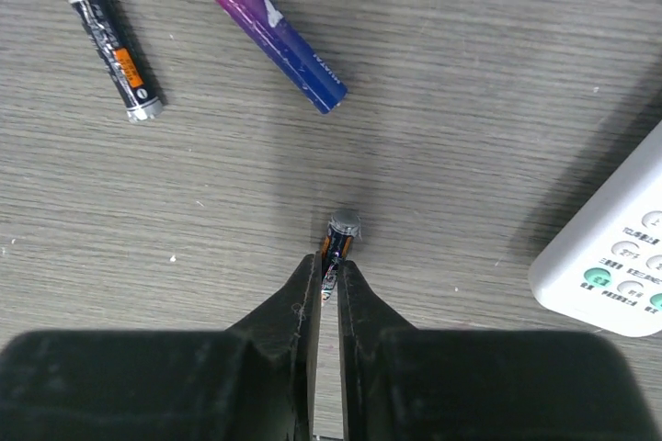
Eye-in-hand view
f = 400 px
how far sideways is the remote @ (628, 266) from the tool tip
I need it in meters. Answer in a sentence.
Compared with the fingertips, the remote @ (628, 266) sits off to the side by 0.092m right.
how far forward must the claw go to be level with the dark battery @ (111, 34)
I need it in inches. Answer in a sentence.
The gripper's remaining advance to be level with the dark battery @ (111, 34) is 1.0in.
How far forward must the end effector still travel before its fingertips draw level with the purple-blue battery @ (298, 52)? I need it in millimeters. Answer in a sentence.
The along-axis distance from the fingertips to the purple-blue battery @ (298, 52) works out to 20mm.
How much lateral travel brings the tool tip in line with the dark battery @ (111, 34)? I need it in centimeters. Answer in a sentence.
The left/right gap between the gripper fingers and the dark battery @ (111, 34) measures 5.9cm left.
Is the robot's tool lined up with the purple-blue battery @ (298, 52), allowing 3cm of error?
No.
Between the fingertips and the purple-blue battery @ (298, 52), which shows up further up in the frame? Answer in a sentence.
In the frame, the purple-blue battery @ (298, 52) appears further up.
